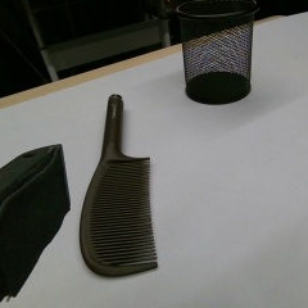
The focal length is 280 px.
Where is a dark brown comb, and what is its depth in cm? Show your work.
Position in the image: (117, 205)
Edge pixels: (89, 187), (149, 182)
Apparent span = √((149 - 89)² + (187 - 182)²) = 60 px
Physical span ≈ 4.8 cm
Distance from the camera = focal length · physical span / apparent span = 280 · 4.8 / 60 = 22.4 cm
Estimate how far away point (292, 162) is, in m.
0.240
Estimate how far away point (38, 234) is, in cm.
7.5
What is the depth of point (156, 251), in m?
0.184
